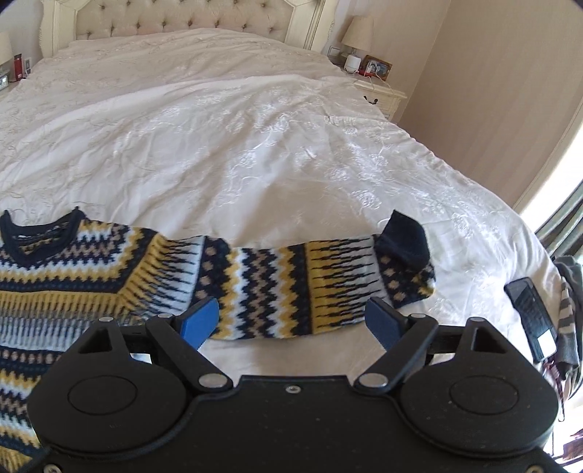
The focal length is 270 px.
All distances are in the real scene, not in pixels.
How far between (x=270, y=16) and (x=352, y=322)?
67.56 inches

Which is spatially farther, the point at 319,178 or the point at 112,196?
the point at 319,178

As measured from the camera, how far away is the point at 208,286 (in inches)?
11.37

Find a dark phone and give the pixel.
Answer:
(532, 316)

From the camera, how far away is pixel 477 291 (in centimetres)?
32.7

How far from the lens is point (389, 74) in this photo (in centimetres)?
172.1

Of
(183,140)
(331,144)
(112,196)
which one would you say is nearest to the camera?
(112,196)

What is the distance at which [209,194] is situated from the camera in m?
0.420

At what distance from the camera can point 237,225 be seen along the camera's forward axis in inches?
15.72

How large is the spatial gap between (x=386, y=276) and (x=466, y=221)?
10.67 inches

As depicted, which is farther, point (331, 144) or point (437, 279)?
point (331, 144)

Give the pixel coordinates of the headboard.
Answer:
(182, 18)

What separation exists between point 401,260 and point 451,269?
10.5cm

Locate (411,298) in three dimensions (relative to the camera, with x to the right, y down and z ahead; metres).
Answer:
(0.132, 0.067, 0.284)

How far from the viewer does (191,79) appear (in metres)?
0.748

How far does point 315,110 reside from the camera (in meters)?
0.774

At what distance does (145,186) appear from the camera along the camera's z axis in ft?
1.307

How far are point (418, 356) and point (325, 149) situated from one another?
1.971 ft

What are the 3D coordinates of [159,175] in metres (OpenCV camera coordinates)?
(-0.237, -0.111, 0.422)
